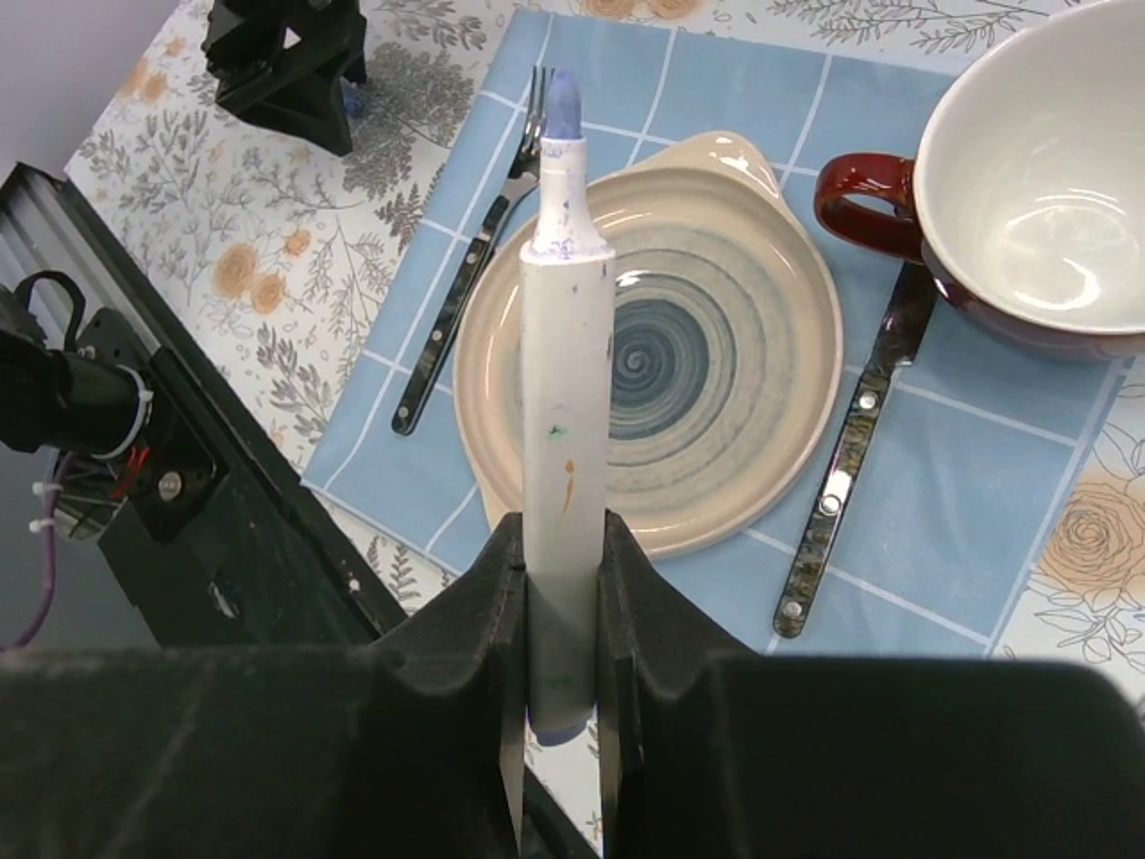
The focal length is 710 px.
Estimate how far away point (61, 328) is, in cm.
54.6
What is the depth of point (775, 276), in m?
0.313
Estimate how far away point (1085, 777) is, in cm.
3.1
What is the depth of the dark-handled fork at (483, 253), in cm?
39.5
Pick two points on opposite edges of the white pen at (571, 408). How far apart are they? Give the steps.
Physical span ≈ 1.2 cm
Edge pixels: (523, 408), (609, 408)
Apparent span = 609 - 523 = 86 px
